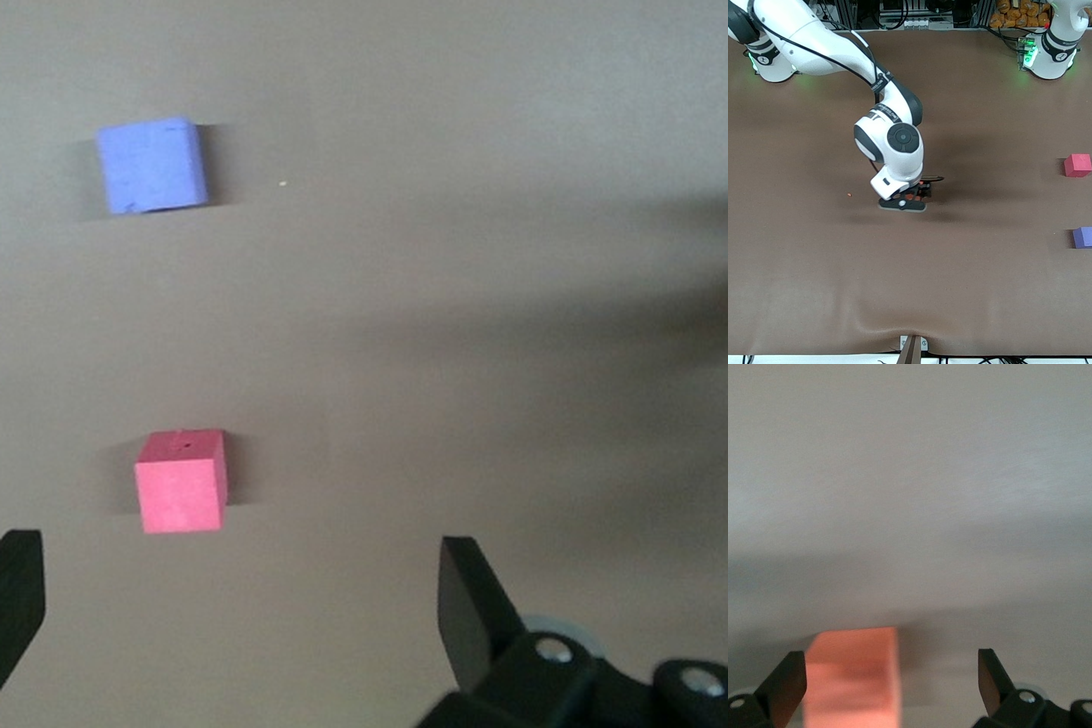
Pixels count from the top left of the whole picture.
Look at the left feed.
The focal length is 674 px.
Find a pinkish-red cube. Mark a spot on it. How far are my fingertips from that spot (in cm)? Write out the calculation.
Where the fingertips would meet: at (242, 573), depth ~ 16.4 cm
Pinkish-red cube: at (182, 481), depth ~ 50.7 cm
Forward = object depth - fingertip depth = 50.7 - 16.4 = 34.3 cm
Right of the fingertips ~ -6.6 cm
Down from the fingertips ~ 6.0 cm
Total distance = sqrt(forward**2 + right**2 + down**2) = sqrt(34.3**2 + (-6.6)**2 + 6.0**2) = 35.4 cm
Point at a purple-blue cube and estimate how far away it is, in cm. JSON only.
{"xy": [150, 166], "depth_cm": 45.7}
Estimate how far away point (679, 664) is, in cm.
10.2
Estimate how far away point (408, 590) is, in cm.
59.1
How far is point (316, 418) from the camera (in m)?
0.558
